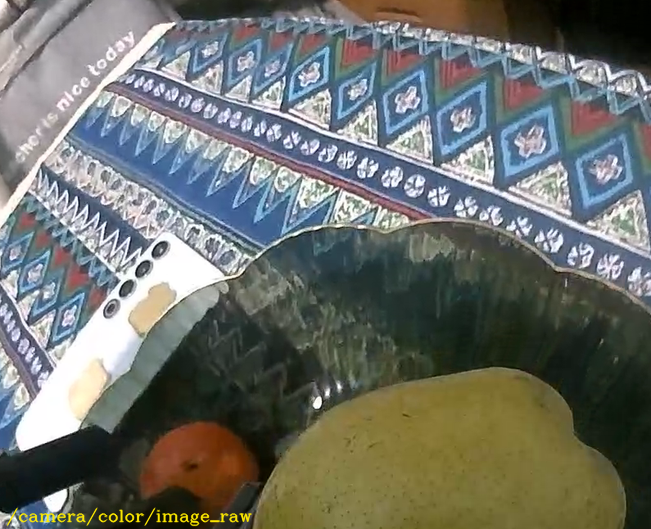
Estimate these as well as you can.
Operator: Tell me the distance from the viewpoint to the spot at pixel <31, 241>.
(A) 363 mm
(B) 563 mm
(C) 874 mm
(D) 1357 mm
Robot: (A) 363 mm
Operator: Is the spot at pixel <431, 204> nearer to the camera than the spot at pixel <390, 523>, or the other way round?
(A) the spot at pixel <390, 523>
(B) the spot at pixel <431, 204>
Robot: (A) the spot at pixel <390, 523>
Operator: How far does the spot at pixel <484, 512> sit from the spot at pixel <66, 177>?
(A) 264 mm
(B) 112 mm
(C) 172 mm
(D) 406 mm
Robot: (D) 406 mm
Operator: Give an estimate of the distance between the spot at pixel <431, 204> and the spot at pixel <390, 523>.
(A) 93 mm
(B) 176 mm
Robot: (B) 176 mm
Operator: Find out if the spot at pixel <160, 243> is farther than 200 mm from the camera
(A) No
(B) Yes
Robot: (B) Yes
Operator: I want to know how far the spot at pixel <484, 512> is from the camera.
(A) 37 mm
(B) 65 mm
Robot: (B) 65 mm
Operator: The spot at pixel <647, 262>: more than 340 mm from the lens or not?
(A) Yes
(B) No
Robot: (B) No
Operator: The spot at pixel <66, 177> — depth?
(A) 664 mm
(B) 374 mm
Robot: (B) 374 mm
